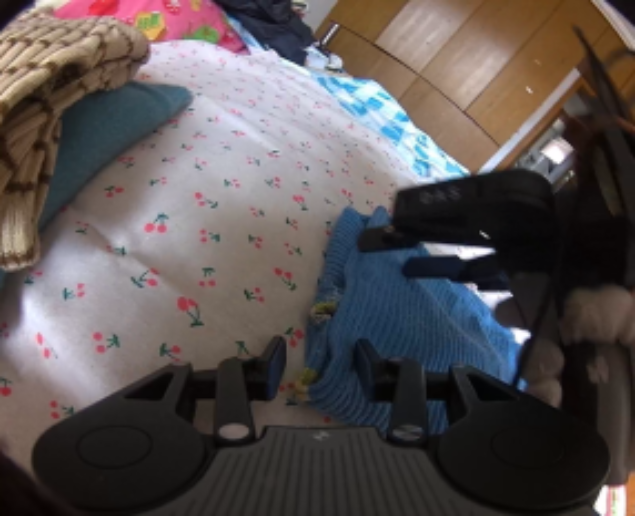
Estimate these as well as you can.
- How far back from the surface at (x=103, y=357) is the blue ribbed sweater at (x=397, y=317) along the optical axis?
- 4.1 inches
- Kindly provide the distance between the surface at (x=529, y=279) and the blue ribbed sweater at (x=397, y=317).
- 3.9 inches
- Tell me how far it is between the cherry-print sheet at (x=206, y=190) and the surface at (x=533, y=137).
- 127.4 inches
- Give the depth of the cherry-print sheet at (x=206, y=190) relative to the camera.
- 7.9 inches
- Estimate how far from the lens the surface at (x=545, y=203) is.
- 3.6 inches
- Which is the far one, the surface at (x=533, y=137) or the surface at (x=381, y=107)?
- The surface at (x=533, y=137)
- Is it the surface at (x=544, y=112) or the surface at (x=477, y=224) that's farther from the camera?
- The surface at (x=544, y=112)
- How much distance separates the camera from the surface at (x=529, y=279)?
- 4.8 inches
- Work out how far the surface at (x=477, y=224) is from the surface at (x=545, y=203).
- 1.4 inches
